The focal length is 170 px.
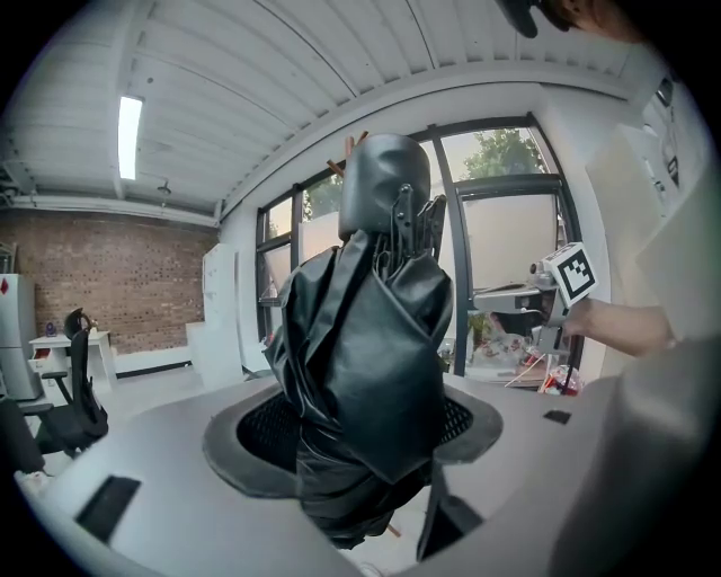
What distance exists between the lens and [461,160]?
1.082 meters

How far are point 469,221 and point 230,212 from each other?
11.444 ft

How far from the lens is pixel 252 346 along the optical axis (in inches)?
90.40

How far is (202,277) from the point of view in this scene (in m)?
2.412

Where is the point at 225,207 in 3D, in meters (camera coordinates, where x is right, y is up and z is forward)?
(-2.341, 1.426, 2.396)

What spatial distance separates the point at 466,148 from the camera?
1.049 metres

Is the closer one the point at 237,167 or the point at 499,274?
the point at 499,274

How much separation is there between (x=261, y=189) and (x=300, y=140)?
0.999 meters

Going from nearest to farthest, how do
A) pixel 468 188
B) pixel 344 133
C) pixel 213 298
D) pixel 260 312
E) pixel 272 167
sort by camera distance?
pixel 468 188 < pixel 344 133 < pixel 272 167 < pixel 213 298 < pixel 260 312

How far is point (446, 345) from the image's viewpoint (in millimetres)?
1256

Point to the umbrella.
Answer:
(367, 361)

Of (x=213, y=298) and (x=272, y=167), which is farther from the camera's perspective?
(x=213, y=298)

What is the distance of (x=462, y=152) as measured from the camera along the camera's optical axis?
1071 mm

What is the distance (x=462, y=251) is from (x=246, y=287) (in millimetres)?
2685

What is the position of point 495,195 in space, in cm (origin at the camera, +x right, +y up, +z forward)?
(103.5, 70.3, 98.4)

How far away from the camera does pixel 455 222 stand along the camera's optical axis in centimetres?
107.0

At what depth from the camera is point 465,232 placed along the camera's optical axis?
3.549 feet

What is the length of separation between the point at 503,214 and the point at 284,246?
241.1 cm
